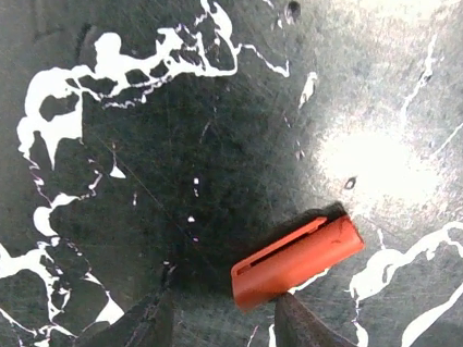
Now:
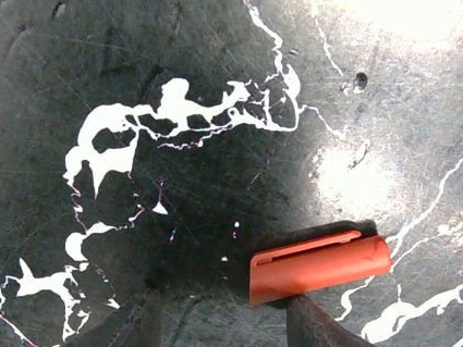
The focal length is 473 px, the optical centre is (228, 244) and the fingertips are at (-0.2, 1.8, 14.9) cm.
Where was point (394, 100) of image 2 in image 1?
[332, 27]
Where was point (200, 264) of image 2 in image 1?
[168, 227]
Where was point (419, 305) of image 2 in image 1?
[406, 250]
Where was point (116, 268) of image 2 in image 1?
[87, 240]
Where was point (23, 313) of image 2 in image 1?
[8, 296]
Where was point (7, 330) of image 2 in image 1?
out of view
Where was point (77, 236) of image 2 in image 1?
[44, 210]
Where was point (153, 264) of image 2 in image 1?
[121, 233]
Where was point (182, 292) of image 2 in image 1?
[156, 259]
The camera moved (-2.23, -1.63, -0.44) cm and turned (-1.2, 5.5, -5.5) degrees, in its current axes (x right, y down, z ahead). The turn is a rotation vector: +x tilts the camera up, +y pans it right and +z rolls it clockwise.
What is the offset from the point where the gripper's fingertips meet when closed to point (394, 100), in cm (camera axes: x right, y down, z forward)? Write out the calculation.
Same point in image 1: (332, 27)
Lens distortion: small
Corrected for the turn = (332, 27) rotated by (1.2, -5.5, 5.5) degrees = (307, 28)
Disparity in x = 307 - 394 = -87 px
Pixels from centre = 307 - 228 = 79 px
Depth = (focal length × move right - pixels from centre × move ahead) / disparity = (473 × (-2.23) - 79 × (-0.44)) / (-87) = (-1054.79 - (-34.76)) / (-87) = -1020.03 / (-87) = 11.7 cm
Right of the camera = (x - centre x) × depth / focal length = (394 - 228) × 11.7 / 473 = 4.1 cm
Down from the camera = (y - centre y) × depth / focal length = (100 - 244) × 11.7 / 473 = -3.6 cm
Offset = (right, down, depth) - fingertips = (4.1, -3.6, 11.7) - (-0.2, 1.8, 14.9) = (4.3, -5.4, -3.2) cm
If I closed now, would that point be between the fingertips? no
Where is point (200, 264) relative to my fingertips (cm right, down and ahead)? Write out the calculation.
Same point in image 1: (168, 227)
Lens distortion: small
Corrected for the turn = (168, 227) rotated by (1.2, -5.5, 5.5) degrees = (124, 209)
Disparity in x = 124 - 200 = -76 px
Pixels from centre = 124 - 228 = -104 px
Depth = (focal length × move right - pixels from centre × move ahead) / disparity = (473 × (-2.23) - (-104) × (-0.44)) / (-76) = (-1054.79 - 45.76) / (-76) = -1100.55 / (-76) = 14.5 cm
Right of the camera = (x - centre x) × depth / focal length = (200 - 228) × 14.5 / 473 = -0.9 cm
Down from the camera = (y - centre y) × depth / focal length = (264 - 244) × 14.5 / 473 = 0.6 cm
Offset = (right, down, depth) - fingertips = (-0.9, 0.6, 14.5) - (-0.2, 1.8, 14.9) = (-0.7, -1.2, -0.4) cm
If I closed now, would that point be between the fingertips? maybe
